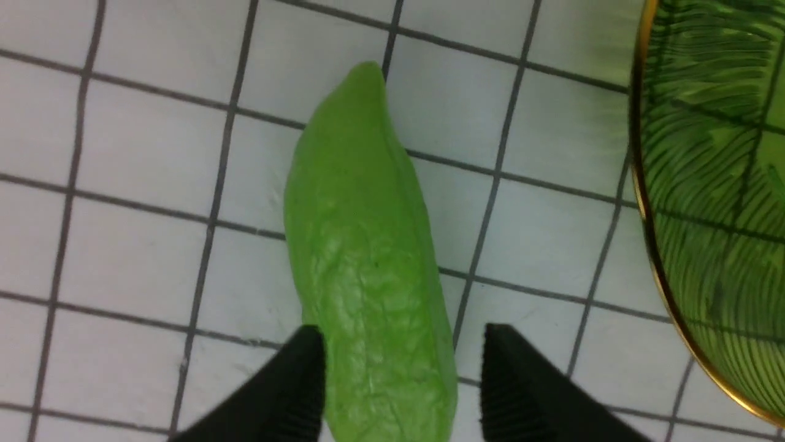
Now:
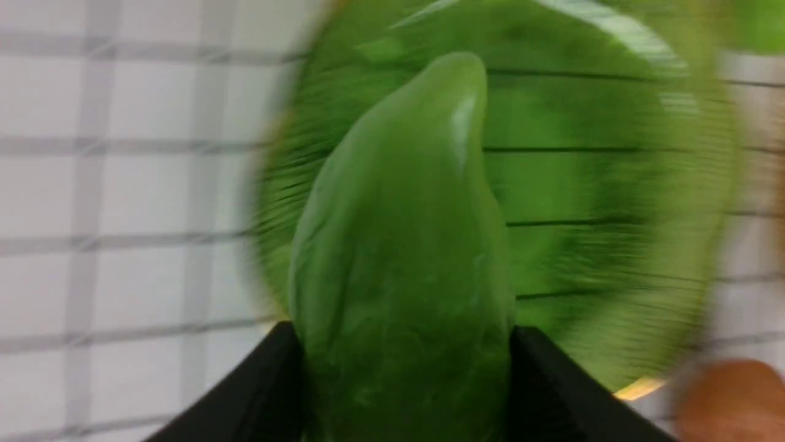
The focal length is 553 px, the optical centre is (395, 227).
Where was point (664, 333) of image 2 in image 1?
out of view
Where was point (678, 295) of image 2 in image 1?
out of view
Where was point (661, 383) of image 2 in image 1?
out of view
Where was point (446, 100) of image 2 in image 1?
moved
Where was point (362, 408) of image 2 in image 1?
moved
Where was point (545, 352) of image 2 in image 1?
on the gripper
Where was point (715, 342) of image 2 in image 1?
out of view
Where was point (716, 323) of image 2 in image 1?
out of view
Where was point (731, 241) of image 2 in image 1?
out of view
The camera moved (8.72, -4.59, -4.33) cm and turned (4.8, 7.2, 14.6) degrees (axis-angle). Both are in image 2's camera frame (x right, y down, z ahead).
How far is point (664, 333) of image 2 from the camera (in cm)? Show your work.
In image 1: out of view, so can't triangulate
Estimated depth ≈ 29.7 cm
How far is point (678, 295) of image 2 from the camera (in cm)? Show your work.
In image 1: out of view, so can't triangulate
Estimated depth ≈ 30.1 cm
